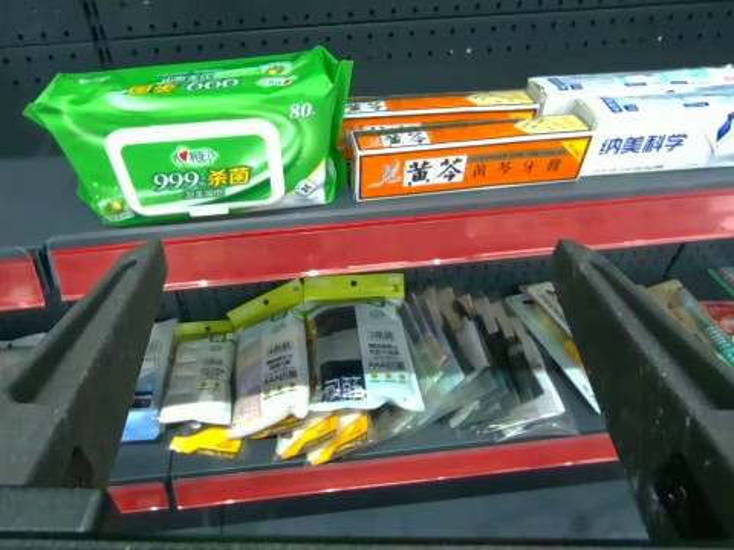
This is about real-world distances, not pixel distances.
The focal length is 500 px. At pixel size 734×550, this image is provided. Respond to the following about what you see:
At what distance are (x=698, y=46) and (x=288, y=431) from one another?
31.18 inches

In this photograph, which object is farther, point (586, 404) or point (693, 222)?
point (586, 404)

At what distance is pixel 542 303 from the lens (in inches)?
40.73

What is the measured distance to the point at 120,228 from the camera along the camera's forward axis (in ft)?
1.258

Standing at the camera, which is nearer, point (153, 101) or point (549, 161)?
point (153, 101)

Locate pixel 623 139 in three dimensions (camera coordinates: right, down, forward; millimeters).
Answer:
(217, -116, 451)

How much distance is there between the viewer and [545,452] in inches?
37.60

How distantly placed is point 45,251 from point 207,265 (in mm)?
128

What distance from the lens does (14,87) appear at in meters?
0.547

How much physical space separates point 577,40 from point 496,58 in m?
0.110

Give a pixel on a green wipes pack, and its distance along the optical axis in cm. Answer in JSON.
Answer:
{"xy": [196, 130], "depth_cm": 33.7}

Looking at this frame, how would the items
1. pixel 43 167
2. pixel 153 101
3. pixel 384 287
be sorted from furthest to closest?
1. pixel 384 287
2. pixel 43 167
3. pixel 153 101

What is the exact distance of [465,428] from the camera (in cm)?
92.8

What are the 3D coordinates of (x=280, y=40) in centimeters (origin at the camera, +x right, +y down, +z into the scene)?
(-10.3, -27.8, 58.5)

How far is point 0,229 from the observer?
14.93 inches

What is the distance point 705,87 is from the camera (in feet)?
1.596

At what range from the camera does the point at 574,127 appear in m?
0.442

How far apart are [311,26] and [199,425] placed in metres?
0.591
